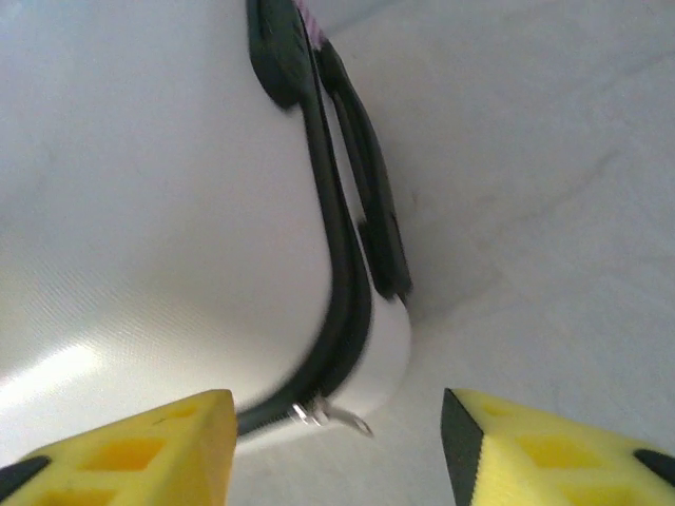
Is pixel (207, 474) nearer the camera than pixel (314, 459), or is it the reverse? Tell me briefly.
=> Of pixel (207, 474) and pixel (314, 459), the lower depth value goes to pixel (207, 474).
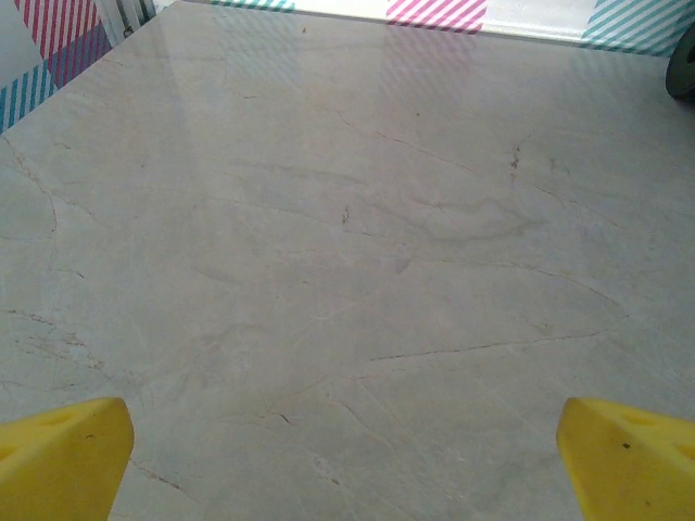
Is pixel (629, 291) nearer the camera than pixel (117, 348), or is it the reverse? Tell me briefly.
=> Of pixel (629, 291) and pixel (117, 348), the lower depth value goes to pixel (117, 348).
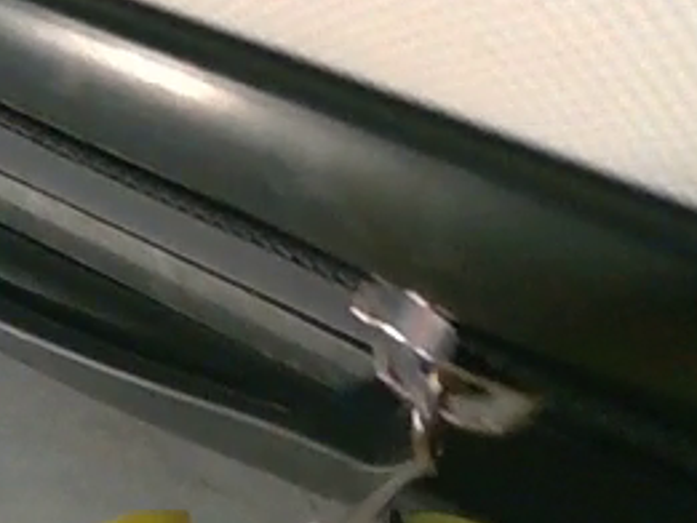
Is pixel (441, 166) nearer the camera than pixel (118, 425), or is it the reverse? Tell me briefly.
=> Of pixel (441, 166) and pixel (118, 425), the lower depth value goes to pixel (441, 166).
